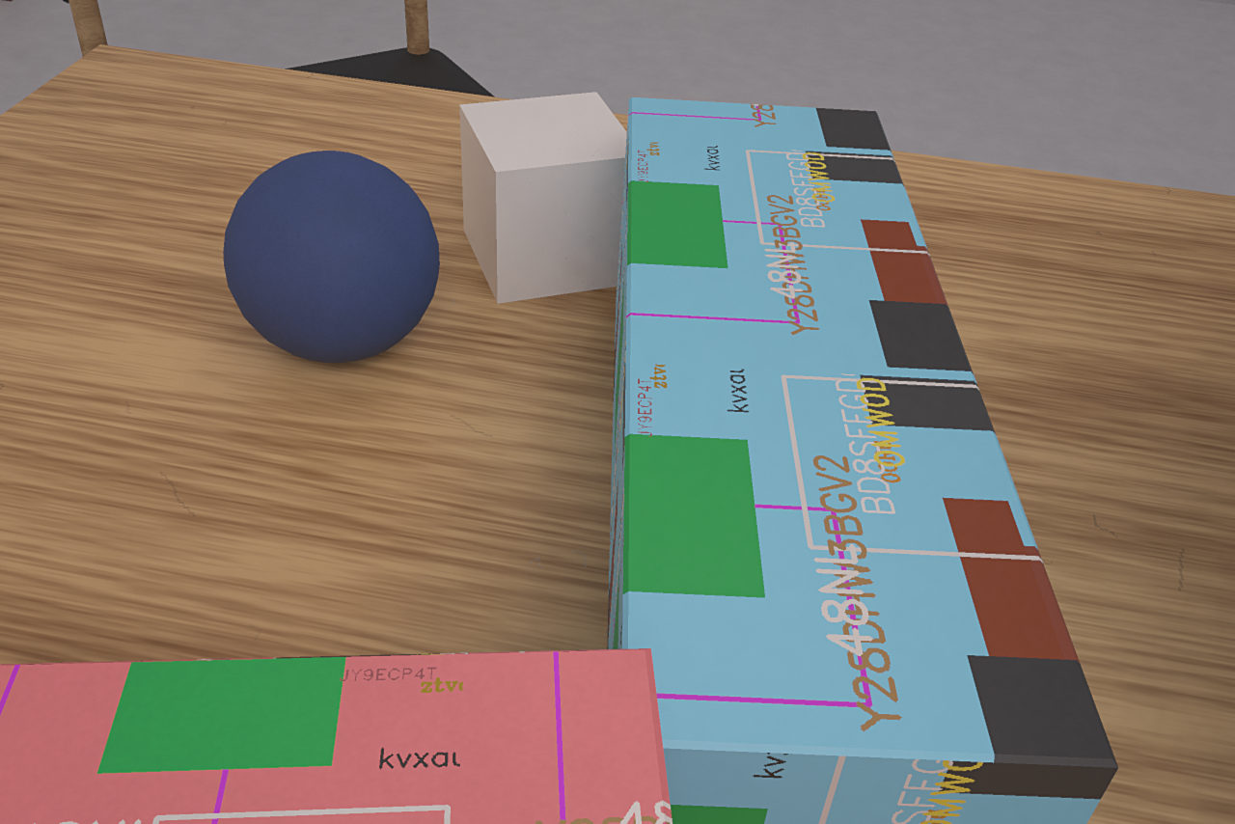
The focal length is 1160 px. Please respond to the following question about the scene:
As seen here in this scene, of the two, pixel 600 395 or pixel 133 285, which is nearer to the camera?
pixel 600 395

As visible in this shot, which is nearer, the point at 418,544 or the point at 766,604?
the point at 766,604

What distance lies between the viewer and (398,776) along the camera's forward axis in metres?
0.107

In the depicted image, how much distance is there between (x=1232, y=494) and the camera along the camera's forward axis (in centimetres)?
30.2

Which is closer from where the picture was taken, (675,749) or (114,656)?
(675,749)

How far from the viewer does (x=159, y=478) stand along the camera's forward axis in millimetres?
285

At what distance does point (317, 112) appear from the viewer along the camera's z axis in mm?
444

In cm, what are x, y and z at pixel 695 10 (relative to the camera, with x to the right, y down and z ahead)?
(19.5, -100.7, 290.1)

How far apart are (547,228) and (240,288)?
0.091 m

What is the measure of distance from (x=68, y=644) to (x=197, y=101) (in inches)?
10.47

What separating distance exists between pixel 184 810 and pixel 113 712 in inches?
0.55

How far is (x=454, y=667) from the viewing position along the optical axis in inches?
4.62

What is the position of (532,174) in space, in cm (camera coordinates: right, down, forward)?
(-2.4, -6.7, 32.7)

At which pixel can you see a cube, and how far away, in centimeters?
[543,193], 33.2 centimeters

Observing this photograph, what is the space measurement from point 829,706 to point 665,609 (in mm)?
28

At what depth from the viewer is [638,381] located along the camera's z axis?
214 mm

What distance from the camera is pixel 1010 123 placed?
248.4cm

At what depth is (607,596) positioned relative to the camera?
263 millimetres
